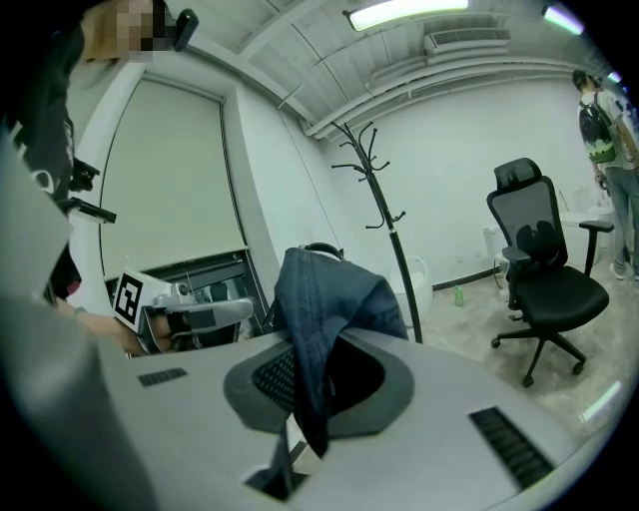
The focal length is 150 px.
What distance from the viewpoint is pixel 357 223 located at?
2.105m

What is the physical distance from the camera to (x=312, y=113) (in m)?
1.614

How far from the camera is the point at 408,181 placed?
1.680 meters

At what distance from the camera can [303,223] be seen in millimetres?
1127

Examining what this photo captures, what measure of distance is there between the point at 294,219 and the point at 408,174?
1.655 m

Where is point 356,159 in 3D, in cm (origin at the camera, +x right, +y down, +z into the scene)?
(51.3, -132.7, 191.3)

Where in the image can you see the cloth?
[324, 298]

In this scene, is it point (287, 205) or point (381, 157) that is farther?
point (381, 157)

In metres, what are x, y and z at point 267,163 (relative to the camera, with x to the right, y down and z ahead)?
(-0.386, -0.643, 0.958)

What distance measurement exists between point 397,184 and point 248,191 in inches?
70.70

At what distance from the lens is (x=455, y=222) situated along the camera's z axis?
4.874 feet

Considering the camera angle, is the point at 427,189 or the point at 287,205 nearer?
the point at 287,205

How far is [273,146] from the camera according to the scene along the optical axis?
107.5cm

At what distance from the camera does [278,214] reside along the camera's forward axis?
924mm

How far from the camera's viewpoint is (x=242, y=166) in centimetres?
84.8

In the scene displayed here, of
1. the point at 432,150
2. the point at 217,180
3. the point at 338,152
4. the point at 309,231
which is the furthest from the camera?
the point at 338,152

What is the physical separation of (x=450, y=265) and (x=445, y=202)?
0.818 meters

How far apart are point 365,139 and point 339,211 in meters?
1.165
